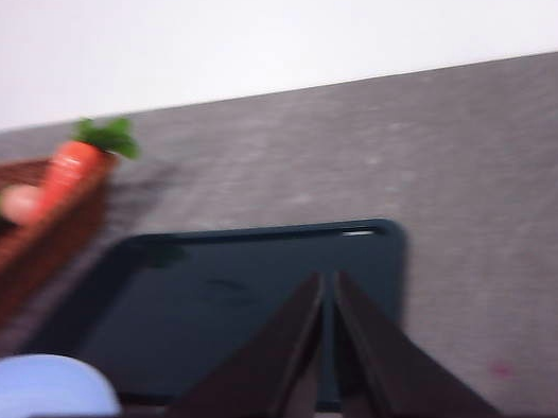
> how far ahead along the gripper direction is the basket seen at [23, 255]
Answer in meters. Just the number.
0.229
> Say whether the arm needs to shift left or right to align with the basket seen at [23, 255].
left
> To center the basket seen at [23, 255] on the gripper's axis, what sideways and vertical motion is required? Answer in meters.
left 0.241, then down 0.130
